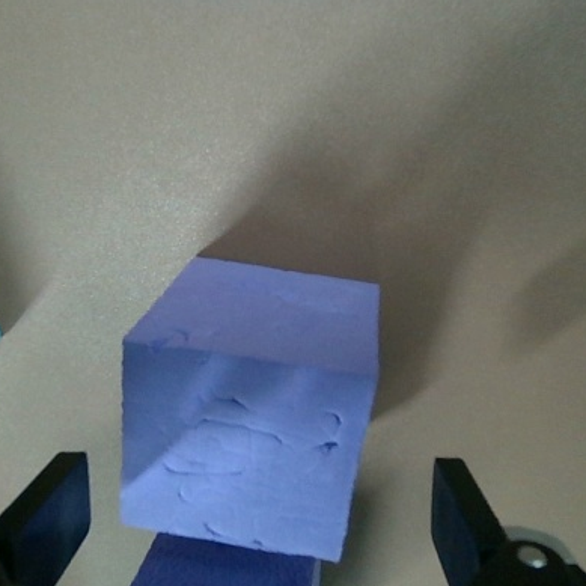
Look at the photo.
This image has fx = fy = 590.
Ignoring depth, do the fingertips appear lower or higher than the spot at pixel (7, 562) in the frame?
The fingertips are higher in the frame.

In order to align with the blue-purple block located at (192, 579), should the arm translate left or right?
Left, as far as I can tell.

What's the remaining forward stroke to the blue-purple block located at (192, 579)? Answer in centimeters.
2.3 cm.

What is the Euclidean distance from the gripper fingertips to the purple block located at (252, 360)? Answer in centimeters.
About 4.7 cm straight-line.

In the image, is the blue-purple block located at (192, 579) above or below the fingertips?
In the image, the blue-purple block located at (192, 579) is below the fingertips.

